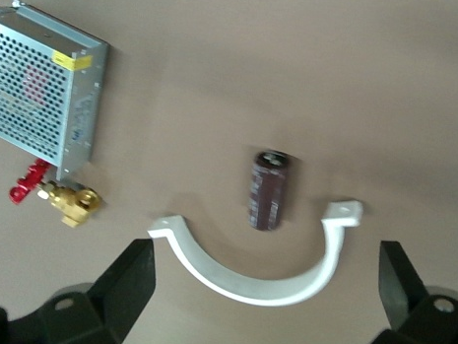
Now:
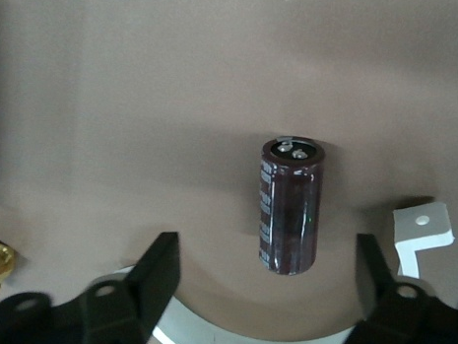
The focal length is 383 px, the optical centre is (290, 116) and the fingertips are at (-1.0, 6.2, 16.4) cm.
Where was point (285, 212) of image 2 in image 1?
[264, 195]
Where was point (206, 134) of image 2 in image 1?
[225, 142]
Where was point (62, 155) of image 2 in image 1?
[139, 143]
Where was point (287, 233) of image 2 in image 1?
[264, 207]
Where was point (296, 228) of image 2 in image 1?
[269, 205]
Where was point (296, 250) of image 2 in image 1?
[268, 218]
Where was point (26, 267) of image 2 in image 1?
[105, 208]
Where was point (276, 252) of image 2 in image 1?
[257, 218]
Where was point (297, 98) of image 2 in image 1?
[280, 129]
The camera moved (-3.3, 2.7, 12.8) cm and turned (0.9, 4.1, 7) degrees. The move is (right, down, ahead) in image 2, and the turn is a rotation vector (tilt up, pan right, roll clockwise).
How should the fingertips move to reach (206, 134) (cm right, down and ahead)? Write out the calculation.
Match in image 1: (225, 142)
Lens distortion: small
Corrected for the turn = (225, 142) rotated by (-0.9, -4.1, -7) degrees = (200, 158)
Disparity in y = 158 - 134 = 24 px
Pixels from centre = 158 - 116 = 42 px
Depth = (focal length · move down - pixels from centre · move ahead) / disparity = (383 · 2.7 - 42 · 12.8) / 24 = (1034.1 - 537.6) / 24 = 496.5 / 24 = 20.7 cm
Right of the camera = (x - centre x) · depth / focal length = (206 - 290) · 20.7 / 383 = -4.5 cm
Down from the camera = (y - centre y) · depth / focal length = (134 - 116) · 20.7 / 383 = 1.0 cm
Offset = (right, down, depth) - fingertips = (-4.5, 1.0, 20.7) - (-1.0, 6.2, 16.4) = (-3.5, -5.2, 4.3) cm
Between the fingers? no
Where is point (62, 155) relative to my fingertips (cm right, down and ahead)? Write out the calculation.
Match in image 1: (139, 143)
Lens distortion: small
Corrected for the turn = (139, 143) rotated by (-0.9, -4.1, -7) degrees = (111, 171)
Disparity in x = 111 - 62 = 49 px
Pixels from centre = 111 - 290 = -179 px
Depth = (focal length · move right - pixels from centre · move ahead) / disparity = (383 · (-3.3) - (-179) · 12.8) / 49 = (-1263.9 - (-2291.2)) / 49 = 1027.3 / 49 = 21.0 cm
Right of the camera ≈ -12.7 cm
Down from the camera ≈ 2.1 cm
Offset = (right, down, depth) - fingertips = (-12.7, 2.1, 21.0) - (-1.0, 6.2, 16.4) = (-11.7, -4.1, 4.6) cm
Between the fingers? no
